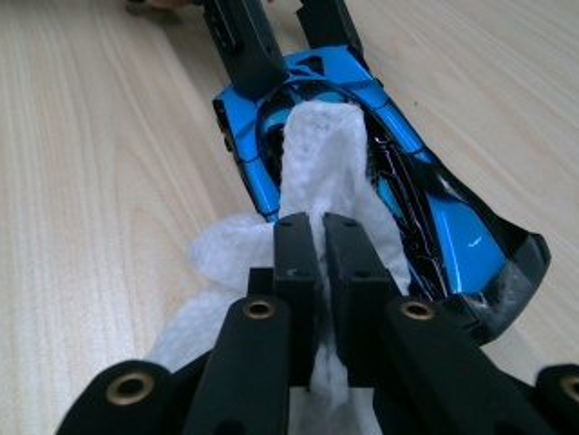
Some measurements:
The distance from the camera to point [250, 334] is six centimetres.
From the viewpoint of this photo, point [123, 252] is fourteen centimetres away.
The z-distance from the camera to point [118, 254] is fourteen centimetres.
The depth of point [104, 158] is seventeen centimetres.
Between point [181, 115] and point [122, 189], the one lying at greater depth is point [181, 115].
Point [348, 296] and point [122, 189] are twelve centimetres apart.
